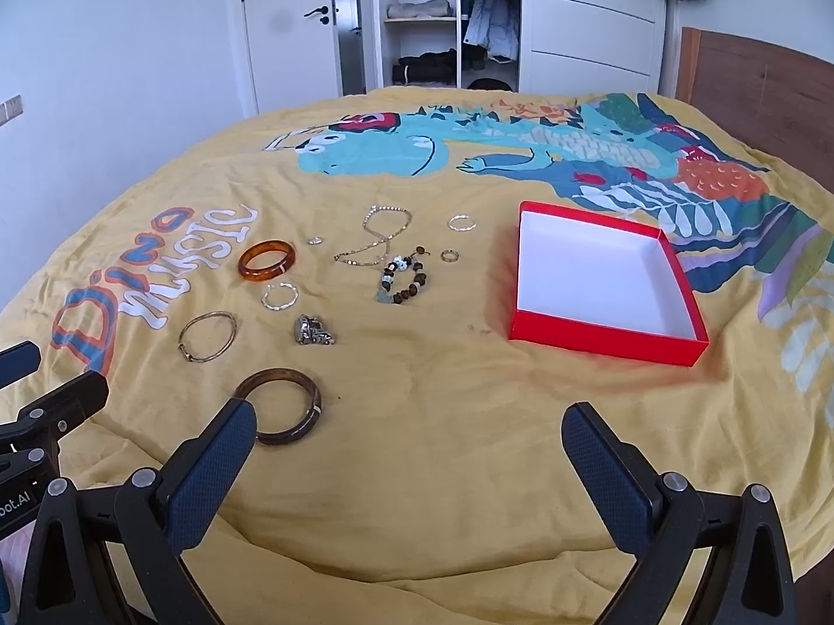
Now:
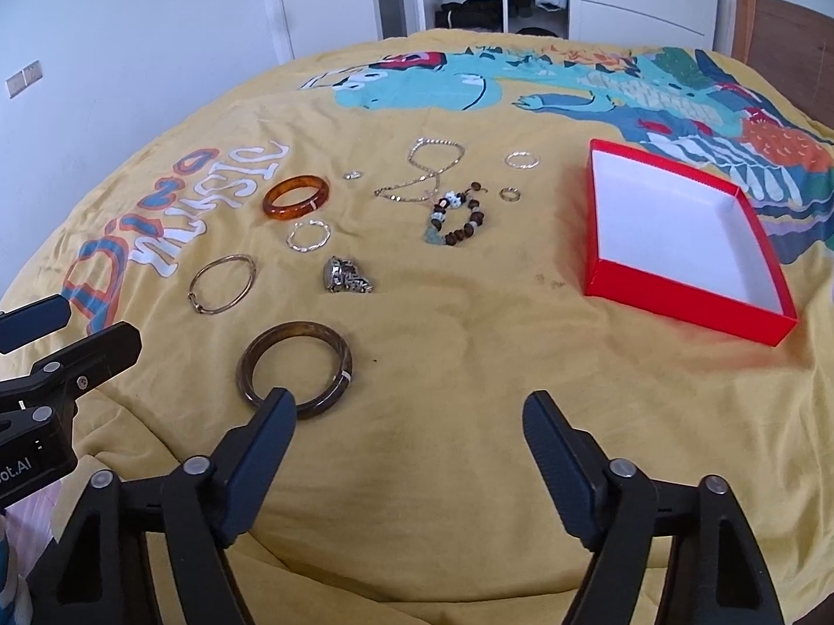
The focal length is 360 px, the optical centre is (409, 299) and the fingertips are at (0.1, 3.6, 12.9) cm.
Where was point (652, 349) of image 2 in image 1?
[570, 378]
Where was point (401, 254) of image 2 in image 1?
[358, 312]
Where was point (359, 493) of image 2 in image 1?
[334, 496]
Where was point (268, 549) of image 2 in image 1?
[261, 546]
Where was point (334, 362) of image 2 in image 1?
[306, 400]
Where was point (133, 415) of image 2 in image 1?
[138, 447]
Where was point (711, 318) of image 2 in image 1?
[624, 349]
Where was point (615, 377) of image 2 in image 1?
[533, 403]
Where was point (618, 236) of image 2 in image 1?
[539, 288]
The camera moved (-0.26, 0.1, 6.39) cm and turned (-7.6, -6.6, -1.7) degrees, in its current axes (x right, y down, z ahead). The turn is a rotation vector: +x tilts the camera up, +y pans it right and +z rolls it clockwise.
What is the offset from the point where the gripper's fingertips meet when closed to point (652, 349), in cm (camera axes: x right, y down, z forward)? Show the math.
Match in image 1: (570, 378)
Lens distortion: too large to triangulate
Estimated depth: about 20.2 cm
Right of the camera: about 16.5 cm
Down from the camera: about 3.4 cm
From the fingertips = (right, down, depth) - fingertips = (16.5, 3.4, 20.2) - (0.1, 3.6, 12.9) = (16.4, -0.2, 7.3) cm
Is that point where the fingertips would close? no
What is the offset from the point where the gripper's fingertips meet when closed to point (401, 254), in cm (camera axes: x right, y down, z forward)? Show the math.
Match in image 1: (358, 312)
Lens distortion: small
Without the rotation = (358, 312) rotated by (7.6, 6.6, 1.7) degrees = (400, 263)
Disparity in y = 263 - 254 = 9 px, too small to triangulate
Estimated depth: about 28.7 cm
Right of the camera = (x - centre x) * depth / focal length = (401 - 409) * 28.7 / 360 = -0.6 cm
Down from the camera = (y - centre y) * depth / focal length = (254 - 299) * 28.7 / 360 = -3.6 cm
From the fingertips = (right, down, depth) - fingertips = (-0.6, -3.6, 28.7) - (0.1, 3.6, 12.9) = (-0.7, -7.2, 15.8) cm
Is that point where the fingertips would close? no
